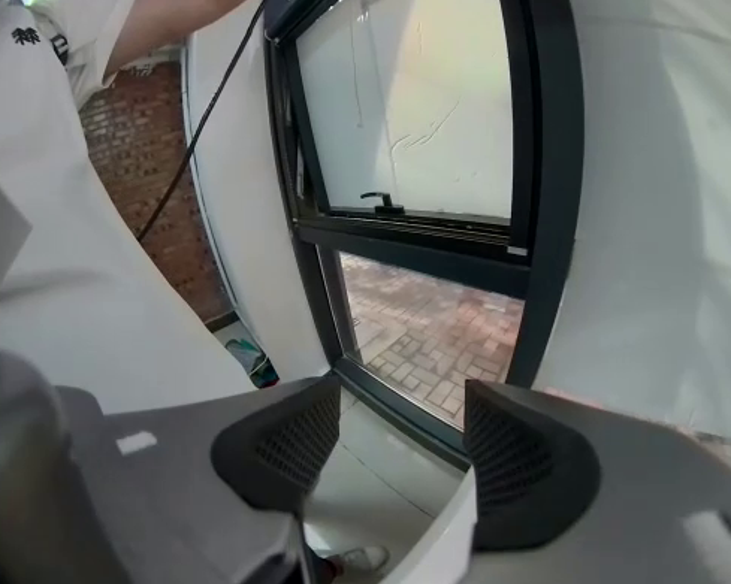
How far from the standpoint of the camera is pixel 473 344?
138.2cm

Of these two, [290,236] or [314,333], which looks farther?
[314,333]

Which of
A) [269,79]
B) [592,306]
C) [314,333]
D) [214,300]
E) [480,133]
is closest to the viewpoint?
[592,306]

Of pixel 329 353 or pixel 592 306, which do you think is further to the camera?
pixel 329 353

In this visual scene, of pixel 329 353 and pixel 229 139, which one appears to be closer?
pixel 229 139

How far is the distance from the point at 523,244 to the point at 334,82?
0.722m

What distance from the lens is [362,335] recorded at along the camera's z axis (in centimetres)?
170.5

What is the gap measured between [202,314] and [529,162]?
88.59 inches

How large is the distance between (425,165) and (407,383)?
1153 mm

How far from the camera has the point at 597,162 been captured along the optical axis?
19.1 cm

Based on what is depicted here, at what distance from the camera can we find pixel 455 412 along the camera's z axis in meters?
1.030

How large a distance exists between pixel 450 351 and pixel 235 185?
1.432 m

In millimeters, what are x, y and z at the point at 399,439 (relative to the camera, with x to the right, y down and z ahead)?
(133, 660, 909)

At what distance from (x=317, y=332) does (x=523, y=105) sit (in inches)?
44.16

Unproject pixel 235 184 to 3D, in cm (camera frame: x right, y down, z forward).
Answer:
(-47.2, -36.7, 71.2)

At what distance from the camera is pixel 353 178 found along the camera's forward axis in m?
0.692

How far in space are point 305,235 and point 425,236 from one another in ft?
1.721

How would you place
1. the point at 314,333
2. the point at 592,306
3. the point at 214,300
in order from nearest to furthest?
the point at 592,306 → the point at 314,333 → the point at 214,300

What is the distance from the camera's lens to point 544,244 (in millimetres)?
253

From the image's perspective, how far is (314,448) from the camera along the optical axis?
0.272 feet

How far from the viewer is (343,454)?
2.954 ft

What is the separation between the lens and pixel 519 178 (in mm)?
247

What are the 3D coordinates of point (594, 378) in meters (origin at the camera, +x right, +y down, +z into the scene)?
(0.484, 0.206, 0.329)
